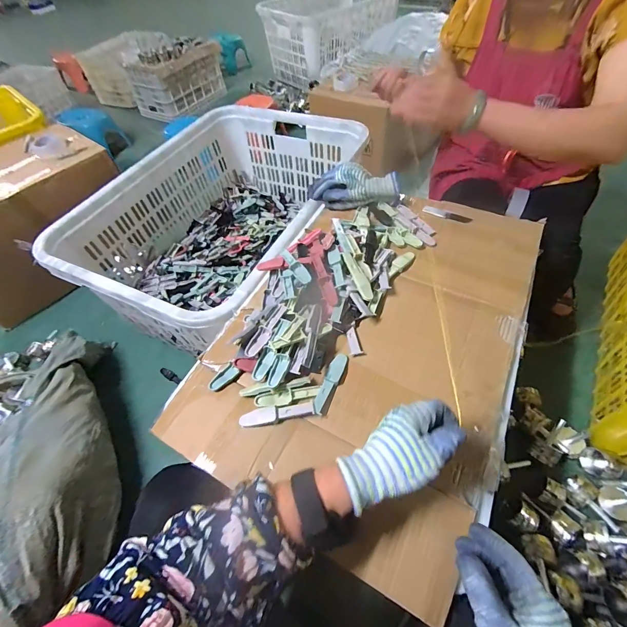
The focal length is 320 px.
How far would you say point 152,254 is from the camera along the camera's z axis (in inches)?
40.97

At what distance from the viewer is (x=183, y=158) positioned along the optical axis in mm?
1072

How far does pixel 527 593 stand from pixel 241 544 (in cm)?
24.2

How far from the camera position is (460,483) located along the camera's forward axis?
400 mm

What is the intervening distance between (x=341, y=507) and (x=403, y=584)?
5.92 inches

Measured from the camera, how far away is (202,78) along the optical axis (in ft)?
6.961

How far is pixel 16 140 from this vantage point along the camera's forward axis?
1105 millimetres

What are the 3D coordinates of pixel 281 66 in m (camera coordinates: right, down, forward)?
(-0.220, -1.692, 2.225)

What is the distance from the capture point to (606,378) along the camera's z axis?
0.812 meters

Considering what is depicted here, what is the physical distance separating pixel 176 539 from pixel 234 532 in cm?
4.9

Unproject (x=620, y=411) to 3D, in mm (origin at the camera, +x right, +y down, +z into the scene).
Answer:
(674, 216, 715)

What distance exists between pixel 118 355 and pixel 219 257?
46.4 cm

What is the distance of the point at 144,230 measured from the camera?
3.351 ft

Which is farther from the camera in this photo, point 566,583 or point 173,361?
point 173,361

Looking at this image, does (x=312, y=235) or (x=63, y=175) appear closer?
(x=312, y=235)

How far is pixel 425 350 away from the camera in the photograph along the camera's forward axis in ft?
1.674

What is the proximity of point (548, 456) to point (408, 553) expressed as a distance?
0.568 metres

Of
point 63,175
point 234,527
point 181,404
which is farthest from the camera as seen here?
point 63,175

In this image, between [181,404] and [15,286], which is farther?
[15,286]

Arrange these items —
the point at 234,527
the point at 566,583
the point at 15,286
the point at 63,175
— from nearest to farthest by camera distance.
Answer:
1. the point at 234,527
2. the point at 566,583
3. the point at 63,175
4. the point at 15,286

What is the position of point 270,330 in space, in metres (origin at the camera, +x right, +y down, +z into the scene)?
(-0.069, 0.027, 0.514)

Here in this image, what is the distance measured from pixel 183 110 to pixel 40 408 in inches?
80.64

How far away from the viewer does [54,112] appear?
6.307 feet
